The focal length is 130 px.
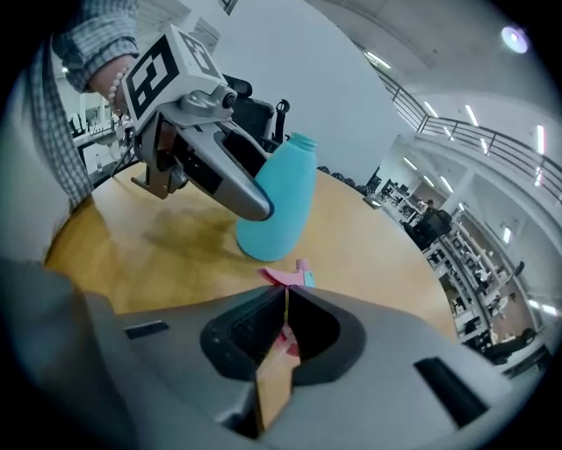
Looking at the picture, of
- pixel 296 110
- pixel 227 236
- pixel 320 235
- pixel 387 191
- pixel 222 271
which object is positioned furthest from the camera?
pixel 387 191

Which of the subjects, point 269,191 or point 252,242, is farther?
point 252,242

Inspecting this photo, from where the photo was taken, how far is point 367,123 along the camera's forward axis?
2057 mm

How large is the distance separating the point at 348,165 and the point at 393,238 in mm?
2840

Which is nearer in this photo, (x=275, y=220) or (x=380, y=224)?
(x=275, y=220)

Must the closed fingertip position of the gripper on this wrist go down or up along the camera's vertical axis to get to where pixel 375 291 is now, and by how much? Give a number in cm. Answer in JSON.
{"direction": "down", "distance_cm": 6.8}

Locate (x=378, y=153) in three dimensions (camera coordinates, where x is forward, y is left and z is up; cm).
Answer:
(246.7, -218.4, 157.3)

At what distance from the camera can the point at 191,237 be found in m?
0.15

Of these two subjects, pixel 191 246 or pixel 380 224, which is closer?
pixel 191 246

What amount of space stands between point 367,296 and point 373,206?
497 millimetres

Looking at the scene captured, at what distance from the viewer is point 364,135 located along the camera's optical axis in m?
2.23

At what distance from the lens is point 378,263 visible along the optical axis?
0.25 metres

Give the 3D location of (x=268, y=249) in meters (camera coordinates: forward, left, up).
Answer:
(0.145, 0.018, -0.031)

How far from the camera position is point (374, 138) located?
225.1 centimetres

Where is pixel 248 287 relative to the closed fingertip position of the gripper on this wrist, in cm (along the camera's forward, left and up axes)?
(2.6, 3.1, -1.9)

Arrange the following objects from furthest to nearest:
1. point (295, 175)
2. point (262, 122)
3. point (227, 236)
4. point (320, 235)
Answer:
point (262, 122) > point (320, 235) > point (227, 236) > point (295, 175)

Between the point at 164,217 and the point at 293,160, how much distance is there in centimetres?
18.4

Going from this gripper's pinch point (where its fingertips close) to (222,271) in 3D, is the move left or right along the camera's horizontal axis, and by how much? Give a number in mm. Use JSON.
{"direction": "left", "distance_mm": 61}

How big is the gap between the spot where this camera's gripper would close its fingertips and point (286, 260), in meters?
0.07

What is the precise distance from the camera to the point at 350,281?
0.19m

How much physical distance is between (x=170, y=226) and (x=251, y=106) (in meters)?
1.56

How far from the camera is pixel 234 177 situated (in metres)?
0.09

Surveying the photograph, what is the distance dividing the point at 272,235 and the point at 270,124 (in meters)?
2.19

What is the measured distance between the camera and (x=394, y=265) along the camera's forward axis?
0.27m

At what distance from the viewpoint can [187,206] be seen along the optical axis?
0.18m

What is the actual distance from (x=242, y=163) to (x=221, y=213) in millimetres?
83

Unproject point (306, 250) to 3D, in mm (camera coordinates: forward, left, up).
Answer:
(204, -36, -46)
